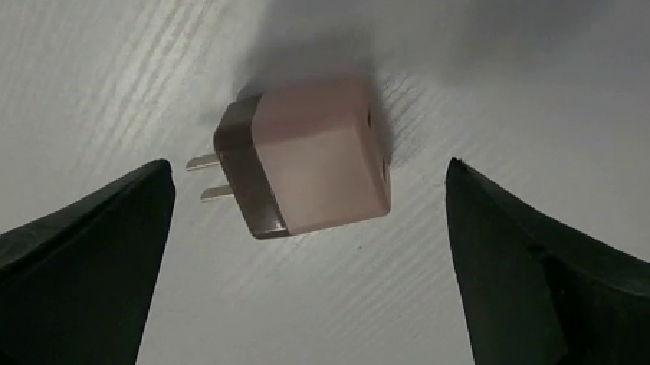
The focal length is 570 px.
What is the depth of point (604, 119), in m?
0.180
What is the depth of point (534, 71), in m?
0.175
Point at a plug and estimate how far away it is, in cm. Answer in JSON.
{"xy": [301, 154], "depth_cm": 16.4}
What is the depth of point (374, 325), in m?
0.231
